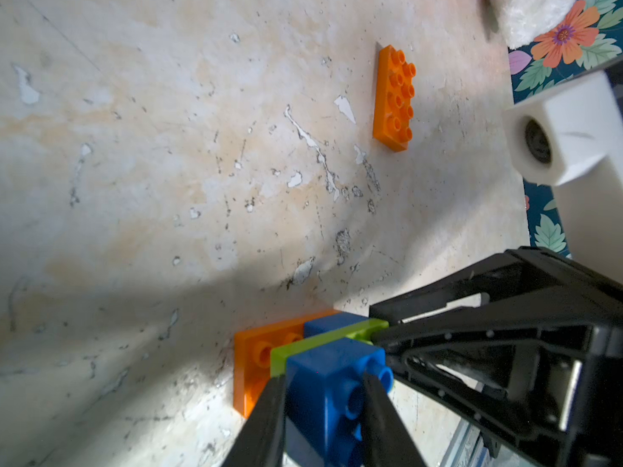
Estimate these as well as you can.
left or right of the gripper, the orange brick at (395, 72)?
Right.
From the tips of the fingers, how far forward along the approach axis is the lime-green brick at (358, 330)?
23 millimeters.
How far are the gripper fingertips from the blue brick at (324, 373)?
19 millimeters.
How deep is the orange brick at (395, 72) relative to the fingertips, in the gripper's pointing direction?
138 millimeters.
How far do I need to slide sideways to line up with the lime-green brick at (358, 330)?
Right 13 millimeters.
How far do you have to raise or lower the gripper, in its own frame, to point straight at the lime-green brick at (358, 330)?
Up 2 millimeters.
